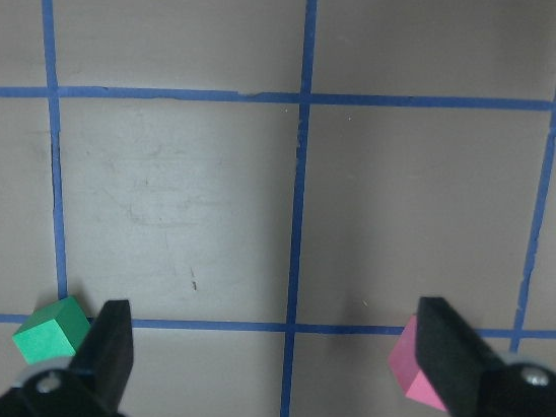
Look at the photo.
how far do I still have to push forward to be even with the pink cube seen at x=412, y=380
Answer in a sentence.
To be level with the pink cube seen at x=412, y=380, the gripper must still advance 0.261 metres.
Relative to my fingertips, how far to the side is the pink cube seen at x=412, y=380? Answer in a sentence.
Measured sideways from the fingers, the position of the pink cube seen at x=412, y=380 is 0.147 metres right.
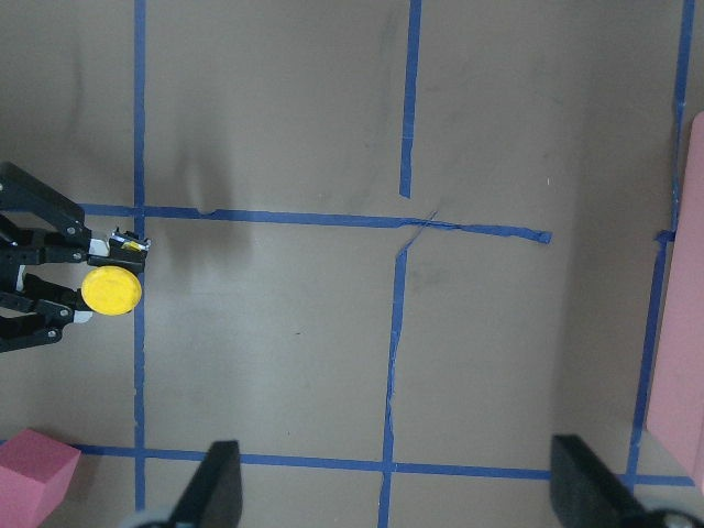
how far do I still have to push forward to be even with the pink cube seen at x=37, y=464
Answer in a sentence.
To be level with the pink cube seen at x=37, y=464, the gripper must still advance 0.286 metres.
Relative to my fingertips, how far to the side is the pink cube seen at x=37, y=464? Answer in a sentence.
Measured sideways from the fingers, the position of the pink cube seen at x=37, y=464 is 0.304 metres left.
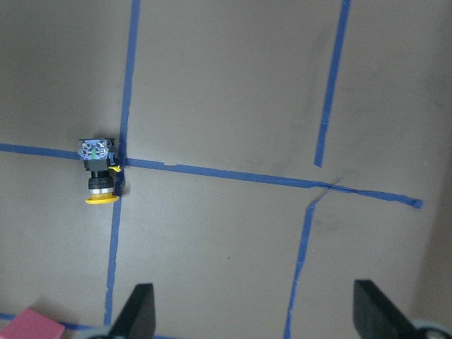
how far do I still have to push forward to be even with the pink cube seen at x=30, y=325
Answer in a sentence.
To be level with the pink cube seen at x=30, y=325, the gripper must still advance 0.243 metres.
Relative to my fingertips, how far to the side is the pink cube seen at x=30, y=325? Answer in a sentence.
Measured sideways from the fingers, the position of the pink cube seen at x=30, y=325 is 0.269 metres left.
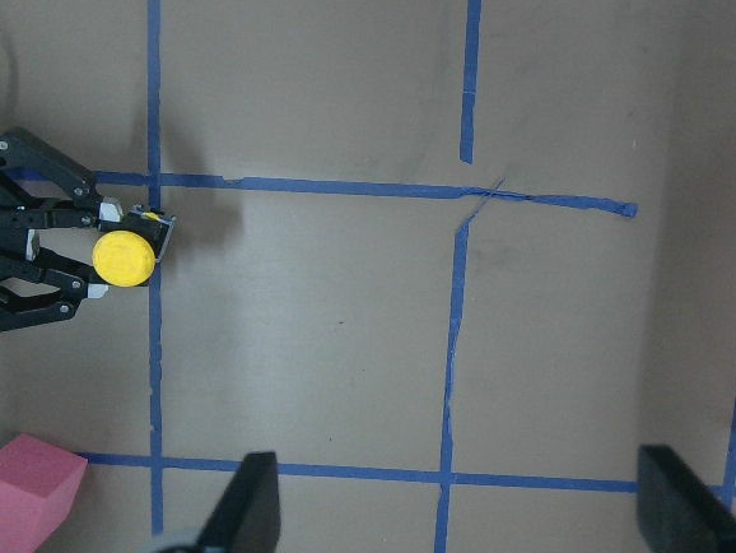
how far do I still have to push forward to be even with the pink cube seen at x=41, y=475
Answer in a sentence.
To be level with the pink cube seen at x=41, y=475, the gripper must still advance 0.284 metres.
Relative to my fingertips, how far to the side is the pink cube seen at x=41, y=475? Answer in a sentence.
Measured sideways from the fingers, the position of the pink cube seen at x=41, y=475 is 0.305 metres left.
